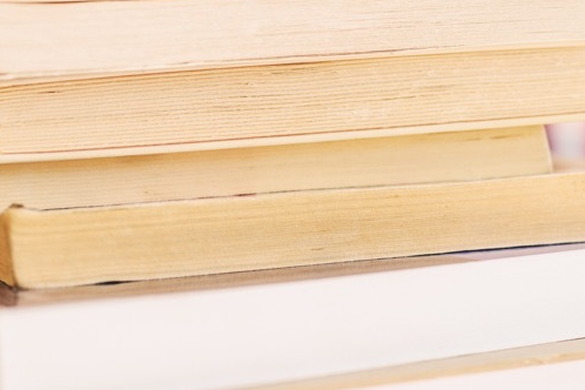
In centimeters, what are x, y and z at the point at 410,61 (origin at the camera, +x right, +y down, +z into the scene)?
(4, -4, 35)

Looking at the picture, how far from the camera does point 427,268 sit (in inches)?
13.5

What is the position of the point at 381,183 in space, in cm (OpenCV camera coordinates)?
(3, 0, 37)

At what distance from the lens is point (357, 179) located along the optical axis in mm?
364

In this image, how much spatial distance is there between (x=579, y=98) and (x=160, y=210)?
0.47 feet

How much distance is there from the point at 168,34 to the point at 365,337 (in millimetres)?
110

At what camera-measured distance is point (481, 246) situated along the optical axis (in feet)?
1.23

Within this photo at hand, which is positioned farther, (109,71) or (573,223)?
(573,223)

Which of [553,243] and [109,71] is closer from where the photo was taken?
[109,71]

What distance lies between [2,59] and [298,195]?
4.0 inches

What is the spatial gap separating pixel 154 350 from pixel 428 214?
0.35ft

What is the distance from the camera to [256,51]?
1.09ft

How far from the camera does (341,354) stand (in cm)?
34

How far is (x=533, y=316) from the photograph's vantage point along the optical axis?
37 centimetres

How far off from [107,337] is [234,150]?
0.26ft

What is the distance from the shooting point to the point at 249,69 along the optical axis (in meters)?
0.34

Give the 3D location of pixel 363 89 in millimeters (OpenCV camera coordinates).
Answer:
(22, -34, 351)

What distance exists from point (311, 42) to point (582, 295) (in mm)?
124

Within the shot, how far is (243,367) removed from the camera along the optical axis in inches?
12.8

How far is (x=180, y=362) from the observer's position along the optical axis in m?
0.32
